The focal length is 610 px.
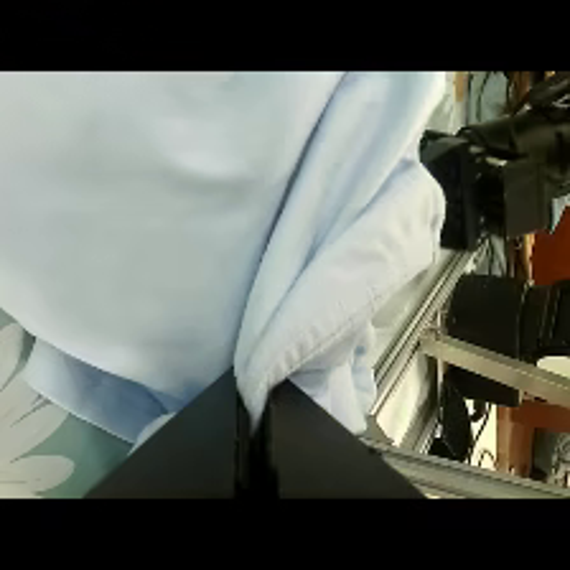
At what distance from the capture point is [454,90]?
0.58m

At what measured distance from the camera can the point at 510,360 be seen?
0.58m

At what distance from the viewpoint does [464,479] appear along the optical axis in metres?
0.42

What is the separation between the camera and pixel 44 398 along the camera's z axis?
227mm

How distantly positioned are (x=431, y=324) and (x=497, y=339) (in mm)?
109

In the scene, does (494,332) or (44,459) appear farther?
(494,332)

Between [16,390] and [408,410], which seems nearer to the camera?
[16,390]

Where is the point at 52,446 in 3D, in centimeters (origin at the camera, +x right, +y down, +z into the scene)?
(-8.2, 5.8, 23.5)

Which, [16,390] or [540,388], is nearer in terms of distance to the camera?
[16,390]

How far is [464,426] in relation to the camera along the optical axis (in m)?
0.76

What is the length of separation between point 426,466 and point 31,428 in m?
0.30

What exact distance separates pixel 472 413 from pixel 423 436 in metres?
0.13

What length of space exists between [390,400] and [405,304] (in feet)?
0.33

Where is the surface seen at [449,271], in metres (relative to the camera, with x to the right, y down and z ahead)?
(0.218, -0.028, 0.724)

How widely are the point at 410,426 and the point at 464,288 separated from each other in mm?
200

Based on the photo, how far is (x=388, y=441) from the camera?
0.50 m

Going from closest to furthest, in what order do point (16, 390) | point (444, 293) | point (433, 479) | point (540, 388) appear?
point (16, 390), point (433, 479), point (540, 388), point (444, 293)

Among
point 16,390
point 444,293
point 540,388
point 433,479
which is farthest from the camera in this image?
point 444,293

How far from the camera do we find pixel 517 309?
0.72 meters

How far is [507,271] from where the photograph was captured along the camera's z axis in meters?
0.96

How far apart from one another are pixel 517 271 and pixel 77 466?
0.89 meters

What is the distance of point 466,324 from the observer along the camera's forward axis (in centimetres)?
73.4

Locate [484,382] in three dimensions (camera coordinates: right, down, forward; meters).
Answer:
(0.257, 0.103, 0.716)
